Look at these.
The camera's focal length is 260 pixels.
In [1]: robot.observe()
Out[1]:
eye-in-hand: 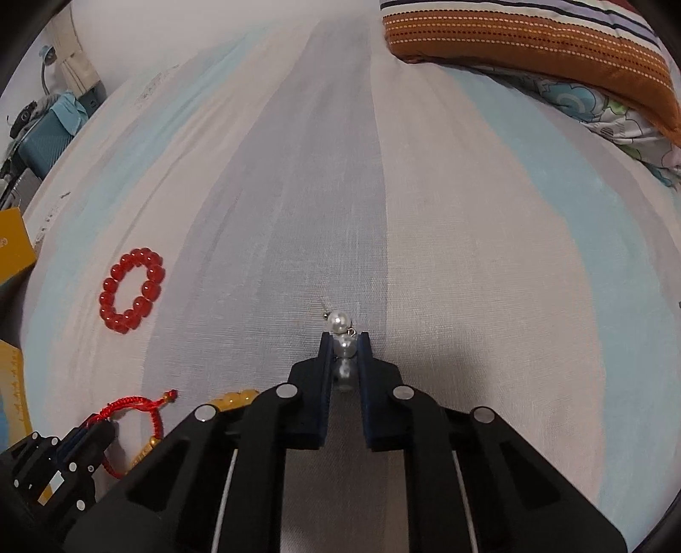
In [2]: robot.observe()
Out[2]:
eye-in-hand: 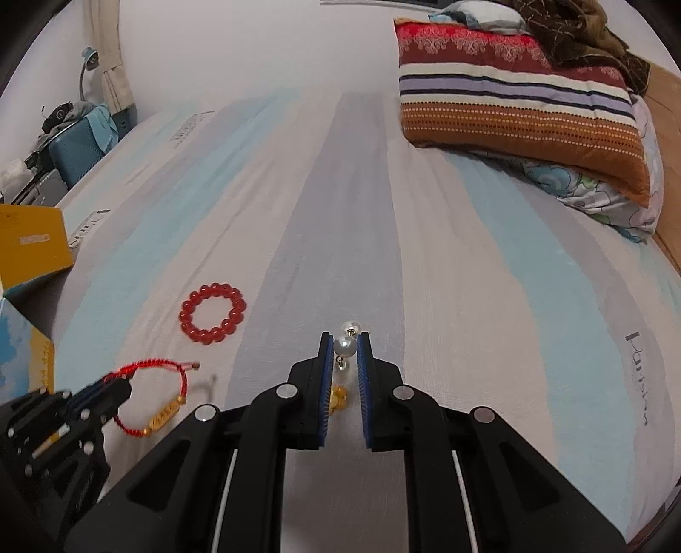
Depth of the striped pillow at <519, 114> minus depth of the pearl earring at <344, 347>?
257 millimeters

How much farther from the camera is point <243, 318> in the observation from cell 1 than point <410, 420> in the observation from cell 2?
75 millimeters

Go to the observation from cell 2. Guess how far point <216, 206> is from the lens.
378 millimeters

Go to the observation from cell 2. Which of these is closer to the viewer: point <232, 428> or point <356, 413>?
point <232, 428>

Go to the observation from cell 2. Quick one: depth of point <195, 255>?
302 millimeters

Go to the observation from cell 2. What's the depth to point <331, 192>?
404 millimeters

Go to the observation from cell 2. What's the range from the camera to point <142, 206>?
398 millimeters

